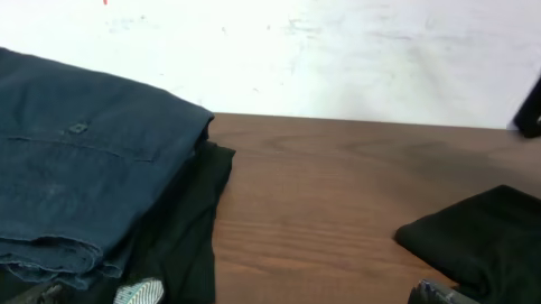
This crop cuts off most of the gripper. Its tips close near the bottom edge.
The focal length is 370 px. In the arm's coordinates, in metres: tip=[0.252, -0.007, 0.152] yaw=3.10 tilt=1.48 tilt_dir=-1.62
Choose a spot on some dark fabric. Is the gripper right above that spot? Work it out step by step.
Dark fabric: pixel (510, 243)
Spot straight below the gripper: below the image
Gap right in the image ≈ 0.280 m
Gap up in the image ≈ 0.203 m
Image right, in the arm's axes = (cos(yaw), sin(yaw)) = (cos(3.10), sin(3.10)) = (-0.999, 0.042)
Image up, in the arm's axes = (-sin(yaw), cos(yaw)) = (-0.042, -0.999)
Move = gap right × image right + gap up × image up = 0.280 × (-0.999, 0.042) + 0.203 × (-0.042, -0.999) = (-0.288, -0.191) m
Goal = tip + move = (0.252, -0.007) + (-0.288, -0.191) = (-0.036, -0.198) m
Distance to move = √((-0.288)² + (-0.191)²) = 0.346 m
Lined up (within 0.02 m)? 0.346 ≥ 0.02, so no
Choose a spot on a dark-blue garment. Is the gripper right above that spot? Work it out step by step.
Dark-blue garment: pixel (37, 148)
Spot straight below the gripper: below the image
Gap right in the image ≈ -0.147 m
Gap up in the image ≈ 0.177 m
Image right, in the arm's axes = (cos(yaw), sin(yaw)) = (cos(3.10), sin(3.10)) = (-0.999, 0.042)
Image up, in the arm's axes = (-sin(yaw), cos(yaw)) = (-0.042, -0.999)
Move = gap right × image right + gap up × image up = -0.147 × (-0.999, 0.042) + 0.177 × (-0.042, -0.999) = (0.139, -0.183) m
Goal = tip + move = (0.252, -0.007) + (0.139, -0.183) = (0.391, -0.190) m
Distance to move = √(0.139² + (-0.183)²) = 0.230 m
Lined up (within 0.02 m)? 0.230 ≥ 0.02, so no
